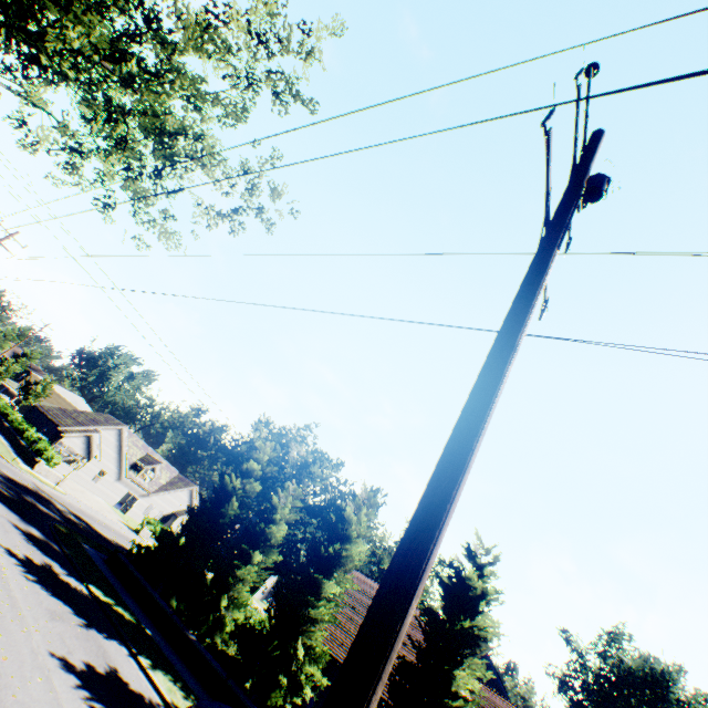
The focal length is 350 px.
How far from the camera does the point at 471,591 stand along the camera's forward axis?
14.9 meters

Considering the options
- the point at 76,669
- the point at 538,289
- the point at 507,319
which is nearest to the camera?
the point at 507,319

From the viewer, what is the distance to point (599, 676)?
2275 inches

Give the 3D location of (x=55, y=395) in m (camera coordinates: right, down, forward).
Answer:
(-63.53, 8.84, 75.44)

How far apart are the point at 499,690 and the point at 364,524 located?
34380 millimetres

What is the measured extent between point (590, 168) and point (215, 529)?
2407 centimetres

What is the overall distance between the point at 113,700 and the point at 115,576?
11.7 m

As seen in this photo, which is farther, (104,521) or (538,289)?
(104,521)

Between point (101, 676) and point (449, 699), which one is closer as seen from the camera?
point (101, 676)

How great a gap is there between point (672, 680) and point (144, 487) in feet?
268

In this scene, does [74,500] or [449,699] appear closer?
[449,699]

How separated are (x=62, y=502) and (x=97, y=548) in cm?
806

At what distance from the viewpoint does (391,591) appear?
1825mm

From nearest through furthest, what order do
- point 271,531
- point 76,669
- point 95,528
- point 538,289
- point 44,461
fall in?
point 538,289 < point 76,669 < point 271,531 < point 95,528 < point 44,461

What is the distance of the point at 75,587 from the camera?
14727 millimetres

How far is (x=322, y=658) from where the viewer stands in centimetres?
1495

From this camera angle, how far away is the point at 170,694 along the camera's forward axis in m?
12.0

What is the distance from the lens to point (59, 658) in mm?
9742

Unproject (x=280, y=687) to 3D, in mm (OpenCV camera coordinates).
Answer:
(-2901, 13154, 13961)

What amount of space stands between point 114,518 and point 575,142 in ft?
154

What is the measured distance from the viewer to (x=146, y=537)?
3834cm

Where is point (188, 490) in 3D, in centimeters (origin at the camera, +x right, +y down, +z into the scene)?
(-2466, 2037, 5278)

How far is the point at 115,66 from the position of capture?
16.7 meters
